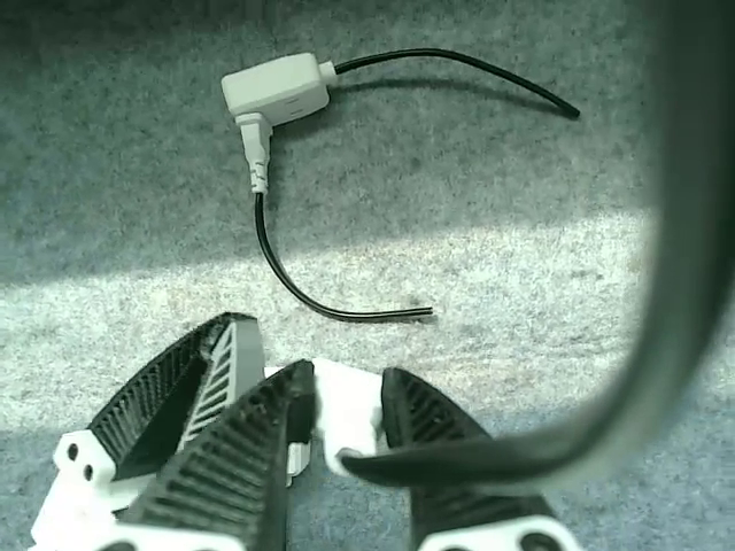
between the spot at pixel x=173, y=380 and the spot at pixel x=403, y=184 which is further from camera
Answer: The spot at pixel x=403, y=184.
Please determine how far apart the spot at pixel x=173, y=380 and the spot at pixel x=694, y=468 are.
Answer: ~229 mm.
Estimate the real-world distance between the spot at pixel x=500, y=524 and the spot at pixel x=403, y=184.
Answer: ~205 mm.
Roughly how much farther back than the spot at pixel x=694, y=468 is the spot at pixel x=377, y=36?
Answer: ~38 mm.
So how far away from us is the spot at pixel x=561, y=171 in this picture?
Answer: ~258 mm.
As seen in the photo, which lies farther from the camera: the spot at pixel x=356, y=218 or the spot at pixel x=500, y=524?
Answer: The spot at pixel x=356, y=218.
